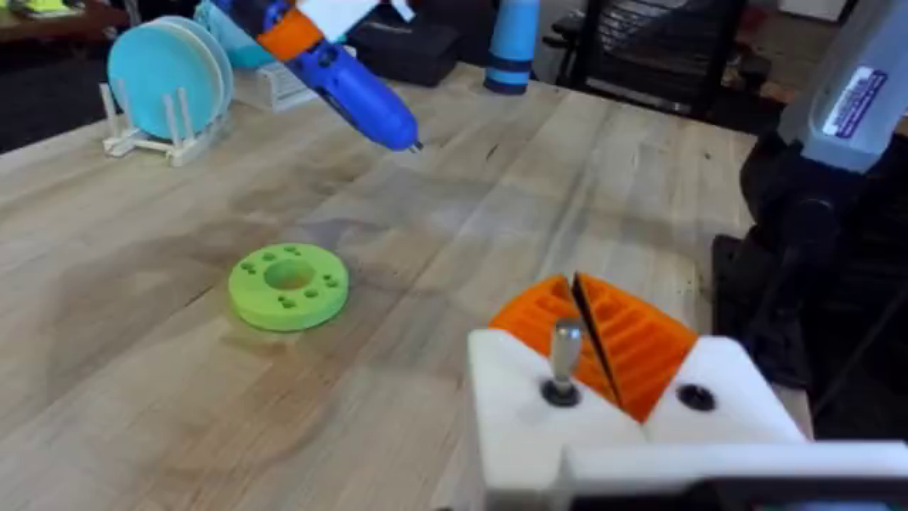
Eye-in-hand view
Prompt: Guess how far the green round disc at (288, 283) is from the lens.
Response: Looks like 0.413 m.

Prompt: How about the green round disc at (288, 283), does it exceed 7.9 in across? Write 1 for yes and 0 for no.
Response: 0

